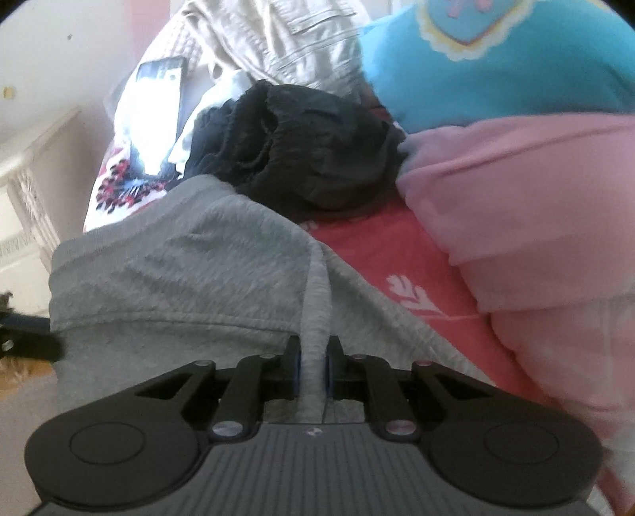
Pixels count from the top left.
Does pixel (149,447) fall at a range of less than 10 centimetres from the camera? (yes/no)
yes
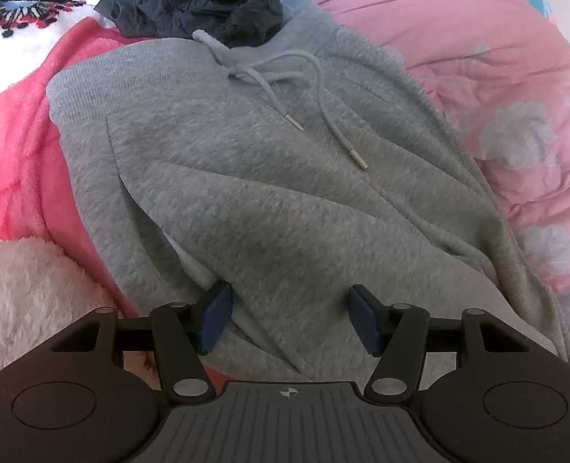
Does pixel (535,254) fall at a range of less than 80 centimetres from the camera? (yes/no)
yes
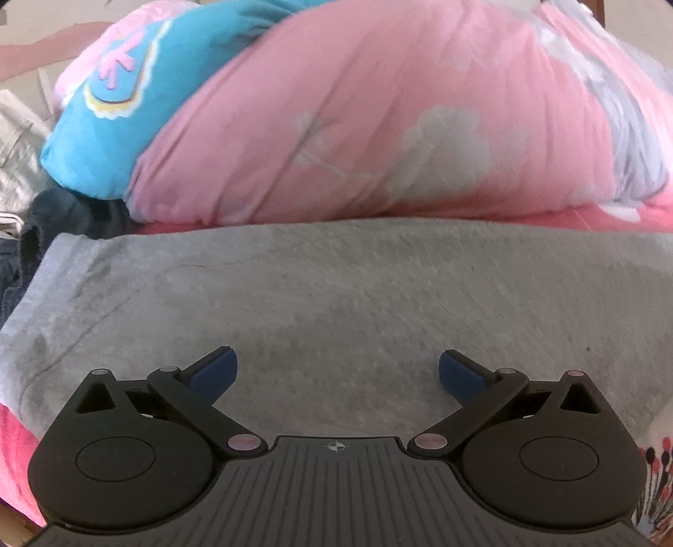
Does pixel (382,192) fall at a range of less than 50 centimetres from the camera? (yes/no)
yes
